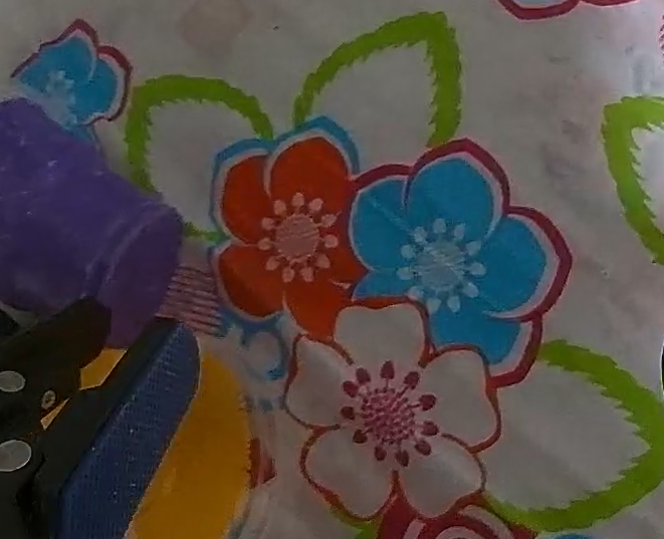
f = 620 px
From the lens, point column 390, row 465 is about 0.194 m away.
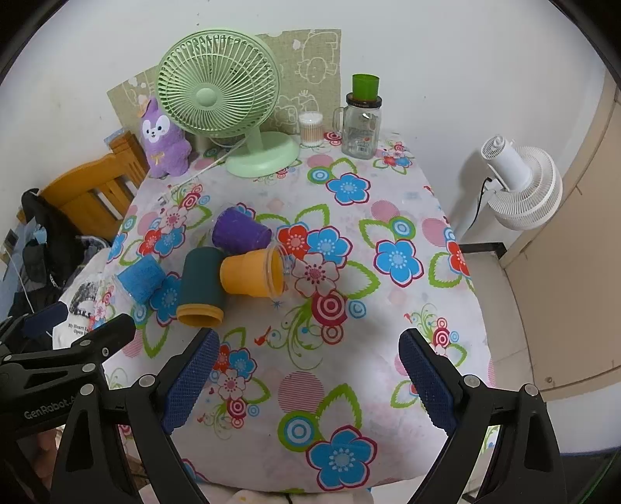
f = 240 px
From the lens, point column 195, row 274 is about 0.303 m away.
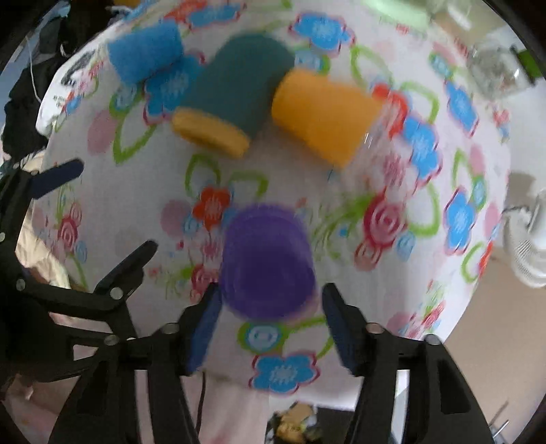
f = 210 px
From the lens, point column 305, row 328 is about 0.204 m away.
